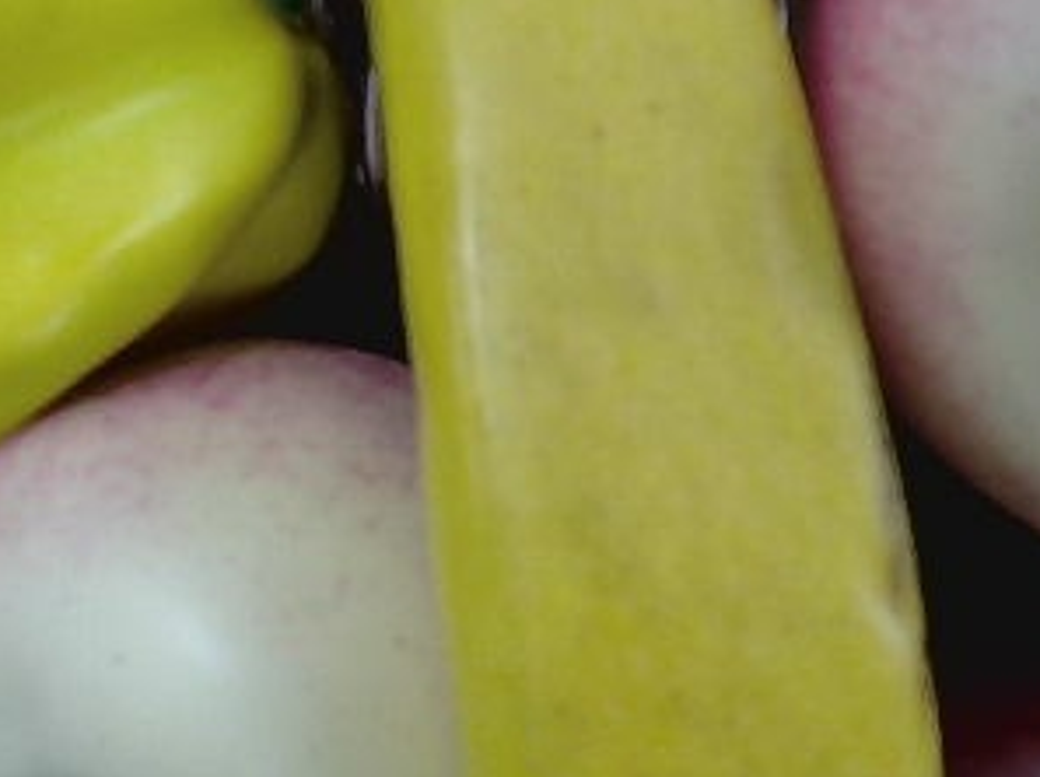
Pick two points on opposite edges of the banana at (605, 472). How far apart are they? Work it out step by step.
Real size ≈ 3.5 cm
Edge pixels: (427, 488), (888, 448)
Size in pixels = √((888 − 427)² + (488 − 448)²) = 463 px
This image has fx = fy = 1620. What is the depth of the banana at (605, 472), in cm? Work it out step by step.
Depth = focal length × real size ÷ size in pixels = 1620 × 3.5 ÷ 463 = 12.2 cm
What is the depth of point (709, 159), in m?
0.12
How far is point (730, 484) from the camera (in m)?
0.12
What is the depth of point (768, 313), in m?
0.12
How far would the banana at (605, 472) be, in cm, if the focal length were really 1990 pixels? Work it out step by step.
Depth = focal length × real size ÷ size in pixels = 1990 × 3.5 ÷ 463 = 15.0 cm
